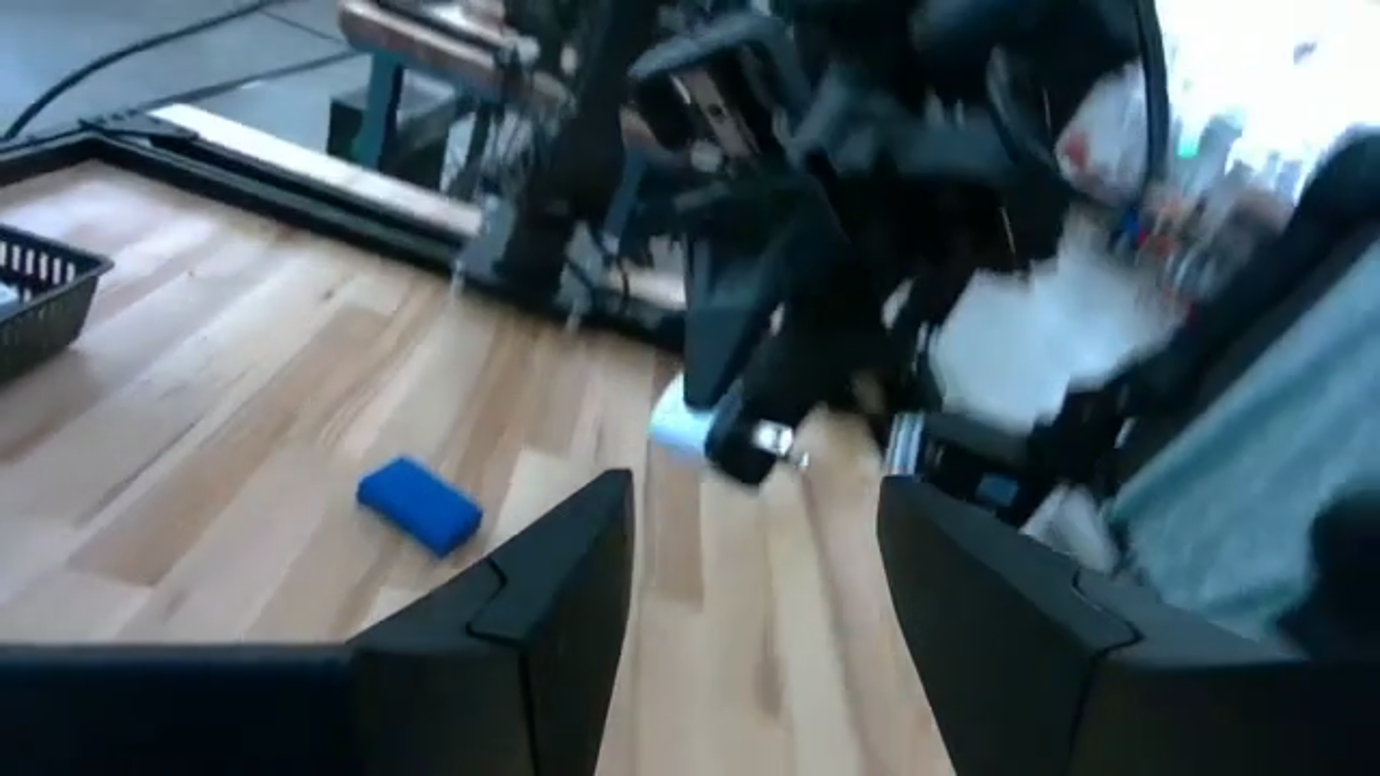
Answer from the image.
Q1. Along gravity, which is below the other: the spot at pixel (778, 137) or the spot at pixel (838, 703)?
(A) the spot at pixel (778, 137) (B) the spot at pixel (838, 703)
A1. (B)

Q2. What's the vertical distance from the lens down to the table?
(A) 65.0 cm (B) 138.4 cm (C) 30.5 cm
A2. (C)

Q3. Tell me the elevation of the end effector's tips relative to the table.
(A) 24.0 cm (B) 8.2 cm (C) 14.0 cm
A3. (A)

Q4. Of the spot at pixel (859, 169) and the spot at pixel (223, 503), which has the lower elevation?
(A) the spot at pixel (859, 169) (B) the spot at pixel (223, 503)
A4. (B)

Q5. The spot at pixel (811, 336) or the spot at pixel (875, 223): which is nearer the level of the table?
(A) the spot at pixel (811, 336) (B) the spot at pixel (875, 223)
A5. (A)

